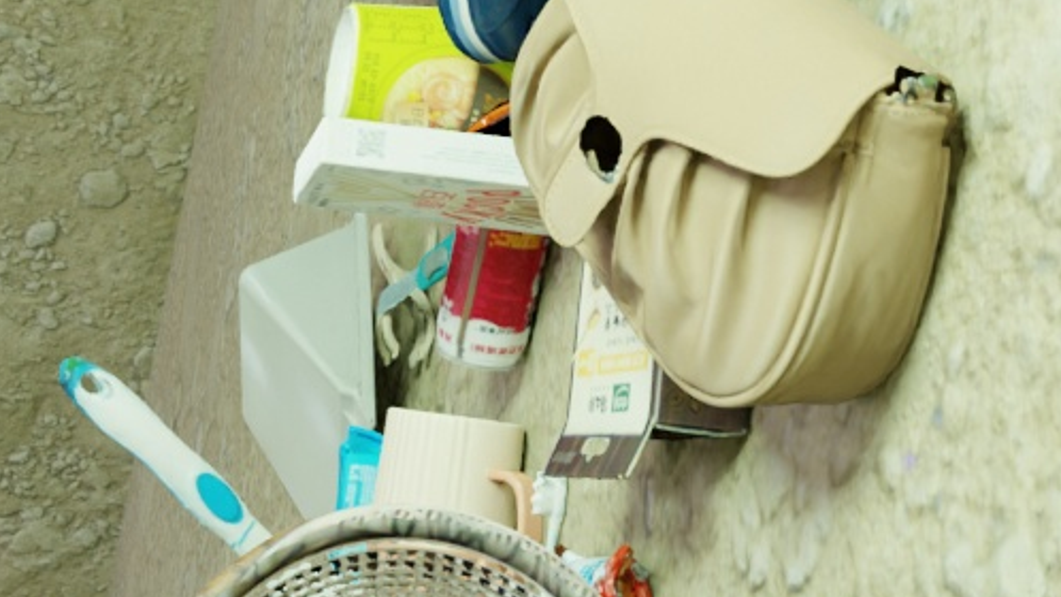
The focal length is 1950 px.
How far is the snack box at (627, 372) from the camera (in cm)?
84.3
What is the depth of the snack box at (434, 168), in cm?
101.7
